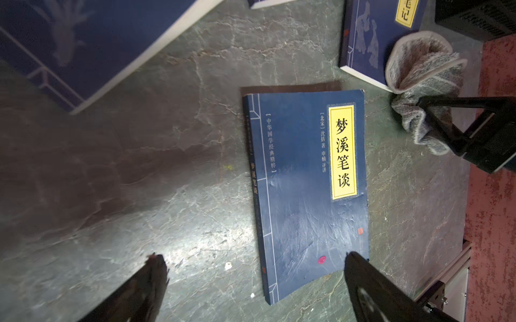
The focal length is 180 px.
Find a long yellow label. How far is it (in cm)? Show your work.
Position in the image: (341, 117)
Edges: (340, 106), (344, 197)
Size in pixels = sqrt((344 - 340)^2 + (197 - 106)^2) = 91 px
Actual size: about 9.4 cm
Distance = focal length * actual size / size in pixels = 180 * 9.4 / 91 = 18.6 cm
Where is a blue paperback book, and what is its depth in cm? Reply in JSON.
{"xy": [76, 45], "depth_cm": 9.5}
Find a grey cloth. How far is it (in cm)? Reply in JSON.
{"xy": [425, 67], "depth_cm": 22.3}
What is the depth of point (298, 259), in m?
0.192
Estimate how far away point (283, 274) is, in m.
0.183
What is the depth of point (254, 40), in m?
0.155
